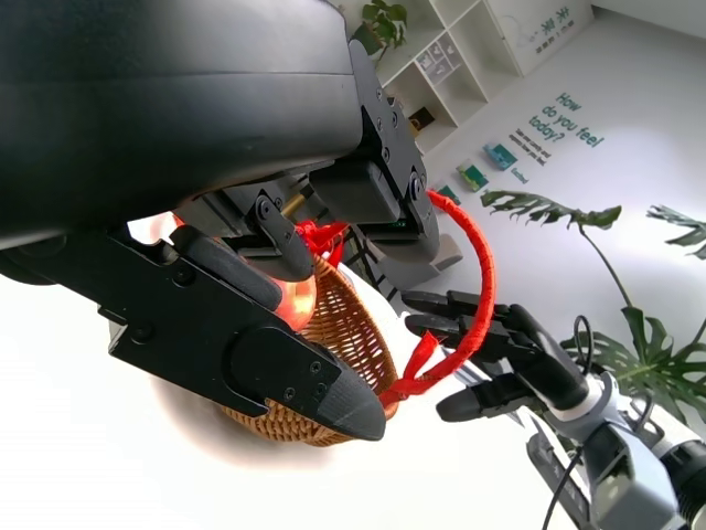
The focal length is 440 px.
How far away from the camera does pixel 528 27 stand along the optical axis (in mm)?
3662

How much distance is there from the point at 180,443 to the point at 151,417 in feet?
0.083

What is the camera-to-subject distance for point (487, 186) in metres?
3.633

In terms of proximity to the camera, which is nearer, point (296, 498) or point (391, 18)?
point (296, 498)

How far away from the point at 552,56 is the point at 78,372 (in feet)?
14.470

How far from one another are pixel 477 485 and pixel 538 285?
250.0 cm

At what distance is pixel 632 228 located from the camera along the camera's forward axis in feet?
8.746

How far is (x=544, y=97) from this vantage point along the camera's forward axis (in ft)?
11.934

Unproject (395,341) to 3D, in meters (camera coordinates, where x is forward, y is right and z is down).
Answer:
(0.750, 0.062, 0.131)

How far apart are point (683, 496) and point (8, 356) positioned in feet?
1.676

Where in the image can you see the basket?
(338,354)

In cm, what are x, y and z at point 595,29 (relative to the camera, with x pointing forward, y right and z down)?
(358.6, 195.7, -195.5)

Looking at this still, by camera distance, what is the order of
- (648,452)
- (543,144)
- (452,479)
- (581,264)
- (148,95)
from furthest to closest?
1. (543,144)
2. (581,264)
3. (452,479)
4. (648,452)
5. (148,95)

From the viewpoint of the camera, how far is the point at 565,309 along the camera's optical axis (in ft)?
8.928

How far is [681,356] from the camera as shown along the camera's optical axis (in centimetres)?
141.7

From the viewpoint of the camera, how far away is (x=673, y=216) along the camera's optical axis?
75.05 inches

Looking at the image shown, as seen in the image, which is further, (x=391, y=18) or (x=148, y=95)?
(x=391, y=18)

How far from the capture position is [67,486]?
21.6 cm
